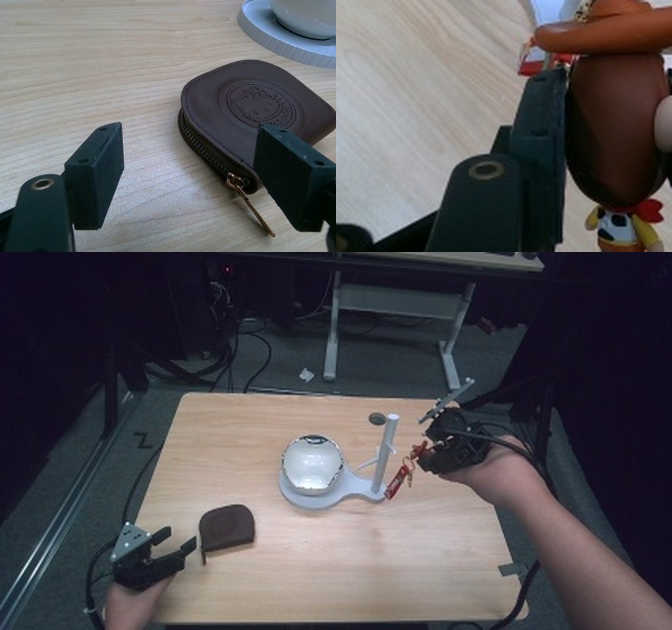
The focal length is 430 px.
**Question:** Estimate depth: the spot at (668, 227). (Unit: millimeters) Just the number.
**Answer:** 333

**Question:** How far from the camera would you say the spot at (622, 28) is? (Unit: millimeters) Just the number.
**Answer:** 77

**Question:** Need to know the nearer one: the spot at (622, 212) or the spot at (424, 208).
**Answer:** spot at (622, 212)

